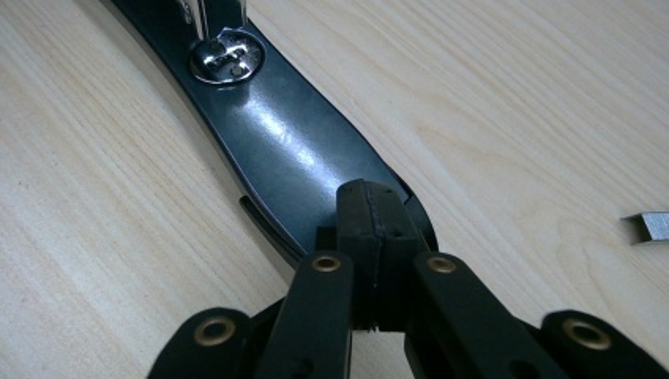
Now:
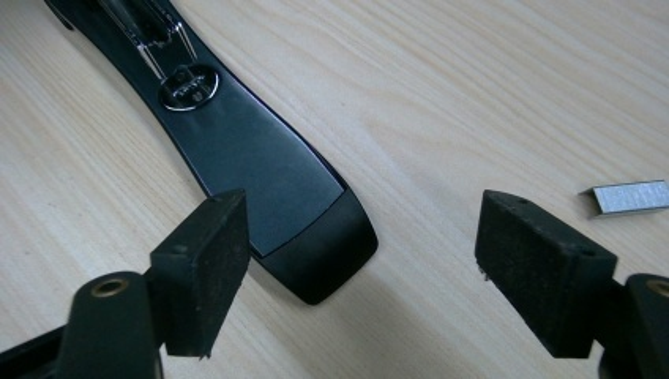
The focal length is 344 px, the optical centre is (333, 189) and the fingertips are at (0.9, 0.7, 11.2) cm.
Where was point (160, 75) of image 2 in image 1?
[203, 34]
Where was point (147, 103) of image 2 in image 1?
[170, 69]
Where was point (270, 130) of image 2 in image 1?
[324, 120]
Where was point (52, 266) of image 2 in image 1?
[20, 266]
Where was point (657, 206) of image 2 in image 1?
out of view
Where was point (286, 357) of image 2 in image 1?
out of view
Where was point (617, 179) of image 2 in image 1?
[652, 207]
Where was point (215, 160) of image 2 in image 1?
[257, 146]
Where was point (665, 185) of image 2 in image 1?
out of view
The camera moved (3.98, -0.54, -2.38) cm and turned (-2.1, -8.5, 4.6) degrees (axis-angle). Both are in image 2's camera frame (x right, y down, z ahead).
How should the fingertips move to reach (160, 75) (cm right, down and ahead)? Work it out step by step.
Match in image 1: (203, 34)
Lens distortion: small
With the camera's turn undone = (203, 34) rotated by (2.1, 8.5, -4.6) degrees = (245, 35)
Disparity in x = 245 − 160 = 85 px
Pixels from centre = 245 − 333 = -88 px
Depth = (focal length × move right − pixels from centre × move ahead) / disparity = (344 × 3.98 − (-88) × (-2.38)) / 85 = (1369.12 − 209.44) / 85 = 1159.68 / 85 = 13.6 cm
Right of the camera = (x − centre x) × depth / focal length = (160 − 333) × 13.6 / 344 = -6.8 cm
Down from the camera = (y − centre y) × depth / focal length = (75 − 189) × 13.6 / 344 = -4.5 cm
From the fingertips = (right, down, depth) − fingertips = (-6.8, -4.5, 13.6) − (0.9, 0.7, 11.2) = (-7.7, -5.2, 2.4) cm
Between the fingers? no
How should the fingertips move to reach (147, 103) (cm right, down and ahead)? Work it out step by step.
Match in image 1: (170, 69)
Lens distortion: small
With the camera's turn undone = (170, 69) rotated by (2.1, 8.5, -4.6) degrees = (218, 73)
Disparity in x = 218 − 147 = 71 px
Pixels from centre = 218 − 333 = -115 px
Depth = (focal length × move right − pixels from centre × move ahead) / disparity = (344 × 3.98 − (-115) × (-2.38)) / 71 = (1369.12 − 273.7) / 71 = 1095.42 / 71 = 15.4 cm
Right of the camera = (x − centre x) × depth / focal length = (147 − 333) × 15.4 / 344 = -8.3 cm
Down from the camera = (y − centre y) × depth / focal length = (103 − 189) × 15.4 / 344 = -3.9 cm
From the fingertips = (right, down, depth) − fingertips = (-8.3, -3.9, 15.4) − (0.9, 0.7, 11.2) = (-9.2, -4.6, 4.2) cm
Between the fingers? no
